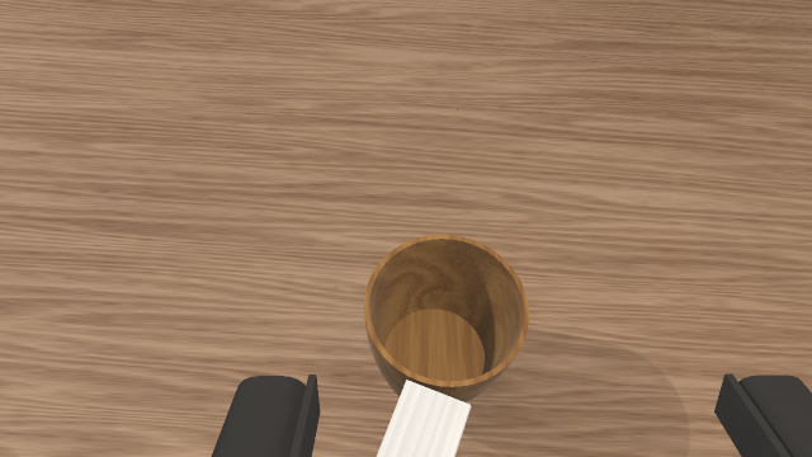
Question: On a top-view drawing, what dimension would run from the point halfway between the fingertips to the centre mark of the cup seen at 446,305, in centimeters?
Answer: about 7.4 centimeters

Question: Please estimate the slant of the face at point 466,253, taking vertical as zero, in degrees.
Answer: about 2°

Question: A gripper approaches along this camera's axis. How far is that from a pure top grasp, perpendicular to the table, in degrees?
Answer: about 32°

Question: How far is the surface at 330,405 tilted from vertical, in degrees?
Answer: about 90°

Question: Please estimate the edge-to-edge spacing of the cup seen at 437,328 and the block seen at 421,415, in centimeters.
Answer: about 0.5 centimeters

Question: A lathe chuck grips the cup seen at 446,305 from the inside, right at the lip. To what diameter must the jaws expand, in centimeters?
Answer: about 6.5 centimeters

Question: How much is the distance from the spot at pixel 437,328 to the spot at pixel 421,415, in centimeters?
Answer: about 9.7 centimeters

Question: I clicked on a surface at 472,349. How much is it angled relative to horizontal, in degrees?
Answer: about 0°

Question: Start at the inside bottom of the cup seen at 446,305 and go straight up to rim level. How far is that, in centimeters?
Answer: about 6.0 centimeters

